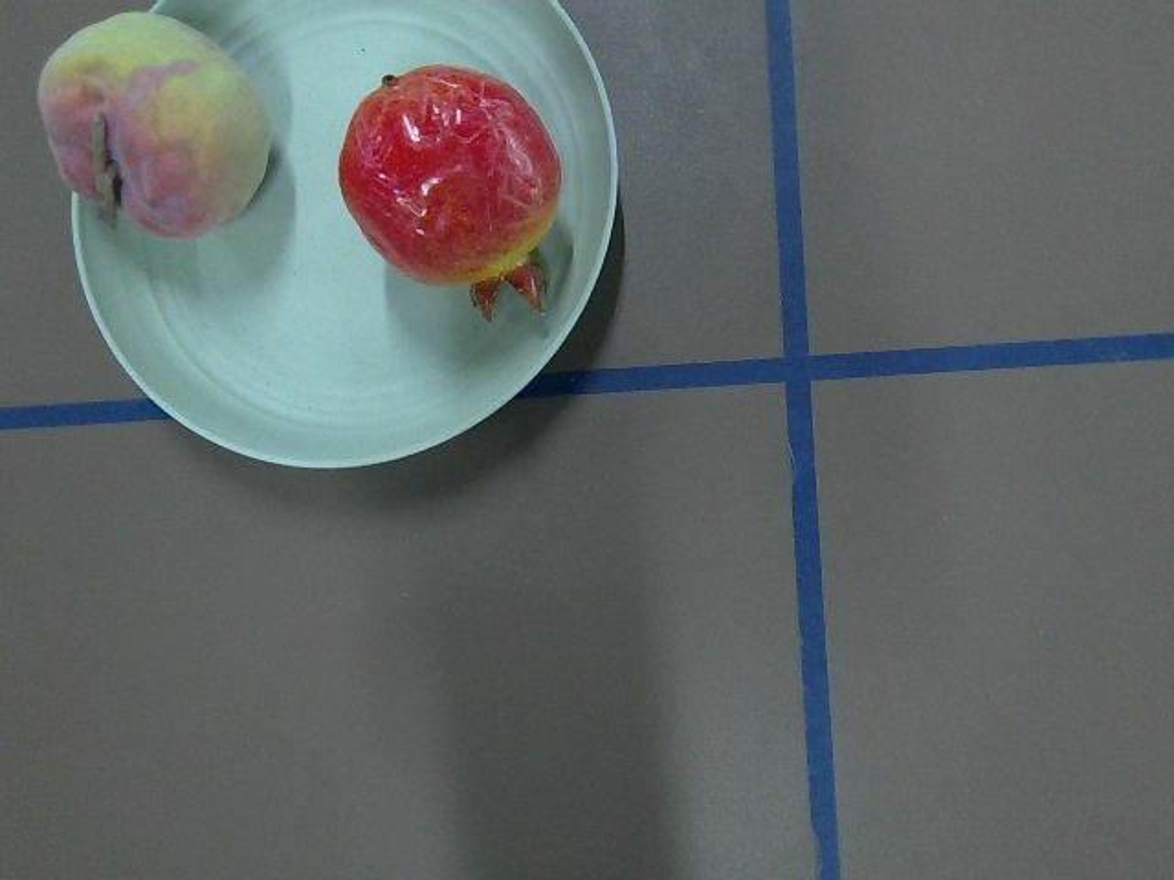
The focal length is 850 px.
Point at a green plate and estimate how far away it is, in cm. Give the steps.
Pixel: (270, 330)
Opposite edges: (74, 233), (609, 233)
Size in the image = 609 - 74 = 535 px
Real size ~ 22.5 cm
Distance = focal length * real size / size in the image = 850 * 22.5 / 535 = 35.7 cm
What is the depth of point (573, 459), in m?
0.35
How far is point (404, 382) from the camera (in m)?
0.36
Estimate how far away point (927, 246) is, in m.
0.34
